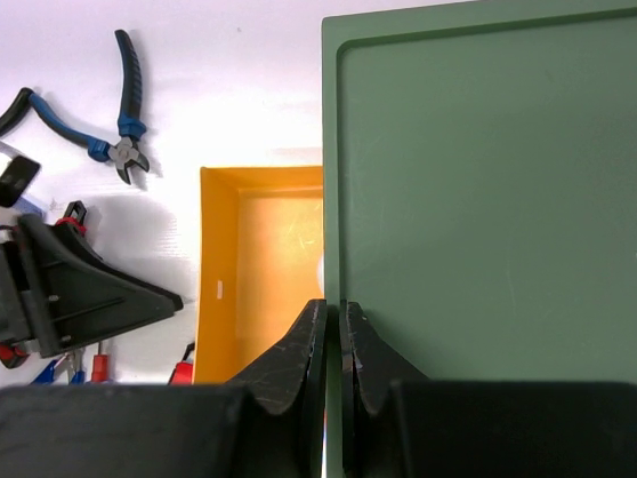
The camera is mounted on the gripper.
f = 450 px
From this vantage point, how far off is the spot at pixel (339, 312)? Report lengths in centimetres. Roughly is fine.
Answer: around 14 cm
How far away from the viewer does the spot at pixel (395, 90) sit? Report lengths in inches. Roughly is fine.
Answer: around 6 in
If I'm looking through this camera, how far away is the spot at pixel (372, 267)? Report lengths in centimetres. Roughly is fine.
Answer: around 15 cm
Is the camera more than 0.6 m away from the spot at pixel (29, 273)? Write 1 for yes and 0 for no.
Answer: 0
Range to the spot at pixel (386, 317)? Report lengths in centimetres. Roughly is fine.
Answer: around 15 cm
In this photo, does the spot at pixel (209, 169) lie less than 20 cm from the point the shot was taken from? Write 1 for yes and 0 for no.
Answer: 0
